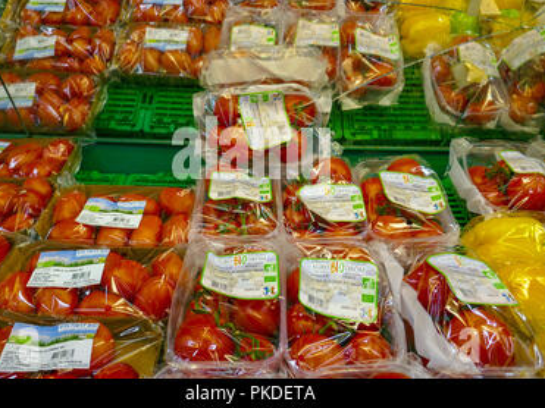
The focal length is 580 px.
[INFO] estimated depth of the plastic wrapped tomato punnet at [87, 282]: 24.3 inches
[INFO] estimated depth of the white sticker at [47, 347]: 21.8 inches
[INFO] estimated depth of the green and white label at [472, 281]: 22.9 inches
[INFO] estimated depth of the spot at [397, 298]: 23.8 inches
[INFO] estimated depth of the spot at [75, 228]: 26.7 inches
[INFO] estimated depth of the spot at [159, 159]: 33.6 inches
